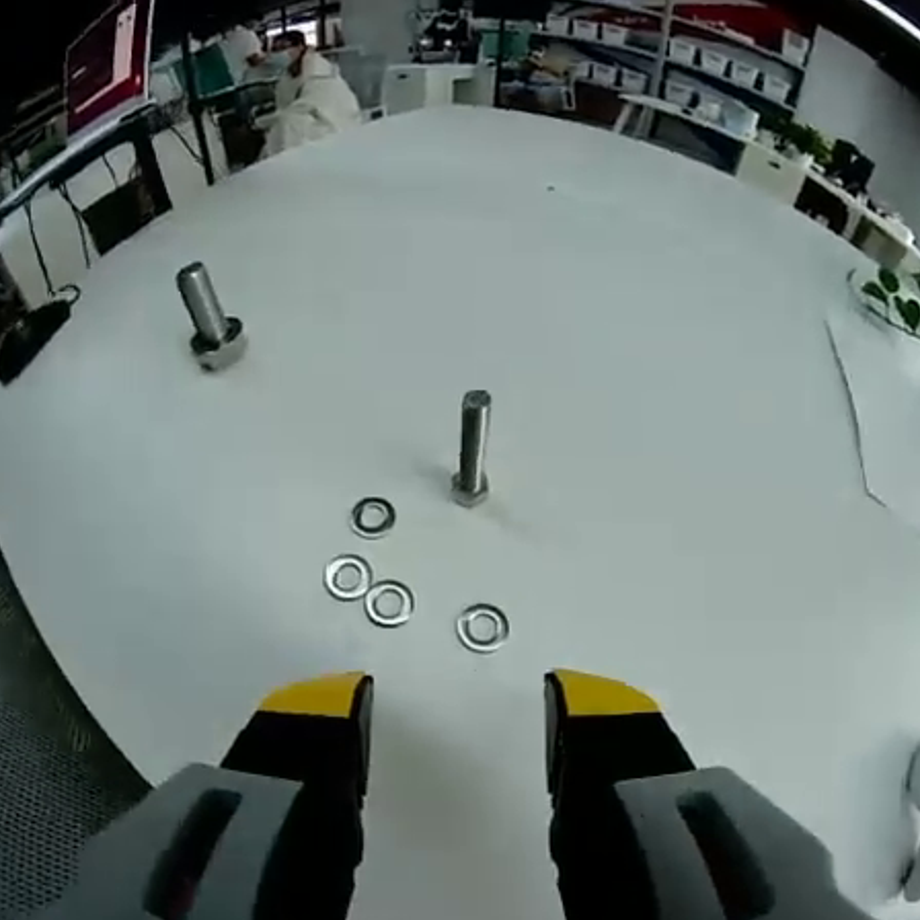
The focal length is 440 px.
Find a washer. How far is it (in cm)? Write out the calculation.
Location: (477, 641)
Edges: (464, 609), (500, 646)
Size in pixels = √((500 − 464)² + (646 − 609)²) = 52 px
Real size ≈ 2.0 cm
Distance from the camera = focal length × real size / size in pixels = 440 × 2.0 / 52 = 16.9 cm
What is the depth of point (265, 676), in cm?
15.0
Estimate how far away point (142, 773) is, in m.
0.122
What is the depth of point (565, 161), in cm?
47.5
